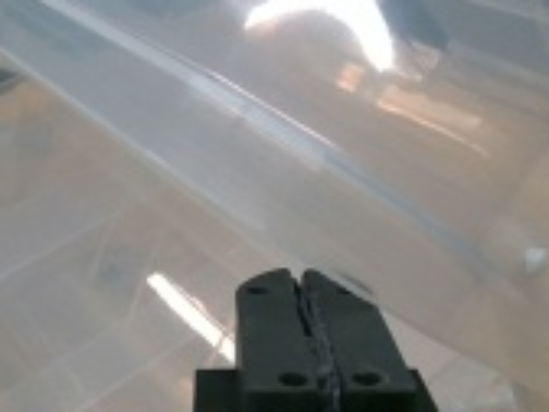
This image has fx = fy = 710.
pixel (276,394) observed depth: 7.7 centimetres.
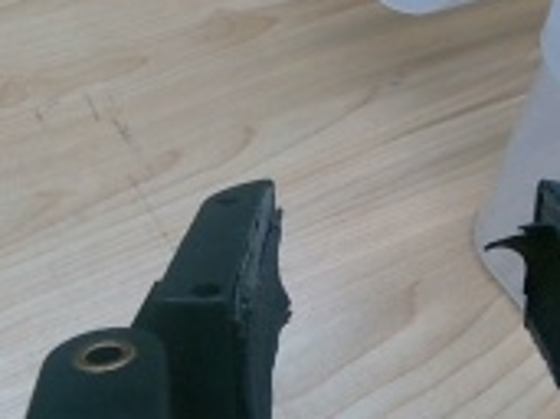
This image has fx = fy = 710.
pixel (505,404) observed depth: 22.6 centimetres.
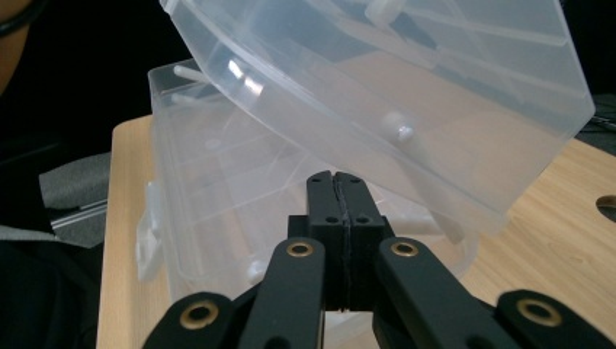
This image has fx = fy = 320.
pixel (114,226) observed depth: 37.9 centimetres.
